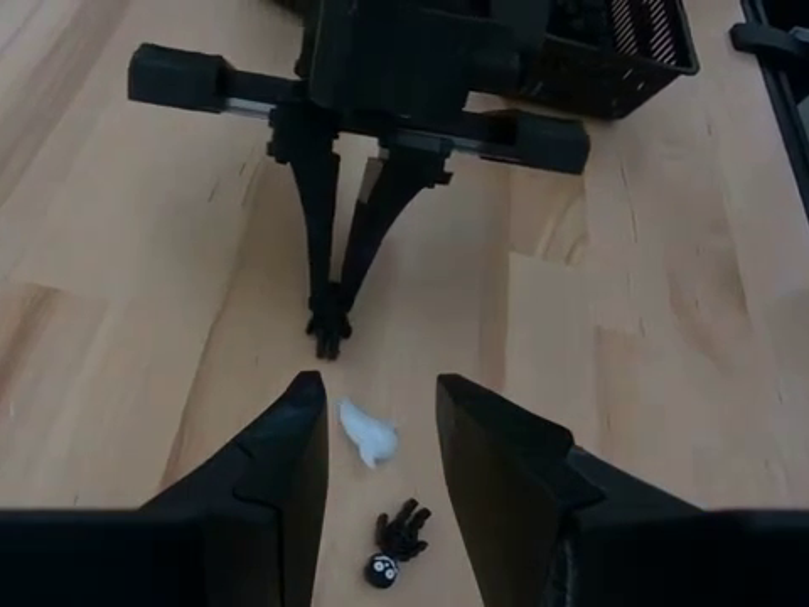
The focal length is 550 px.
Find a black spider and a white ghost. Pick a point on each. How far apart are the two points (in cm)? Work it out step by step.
Black spider: pixel (398, 540), depth ~ 21.1 cm
White ghost: pixel (371, 432), depth ~ 23.2 cm
Difference across the image ~ 3.8 cm
Depth difference = 23.2 - 21.1 = 2.1 cm
Straight-line distance = sqrt(difference across the image**2 + depth difference**2) = sqrt(3.8**2 + 2.1**2) = 4.3 cm
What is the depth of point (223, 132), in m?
0.305
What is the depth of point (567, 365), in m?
0.266
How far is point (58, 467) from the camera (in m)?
0.212
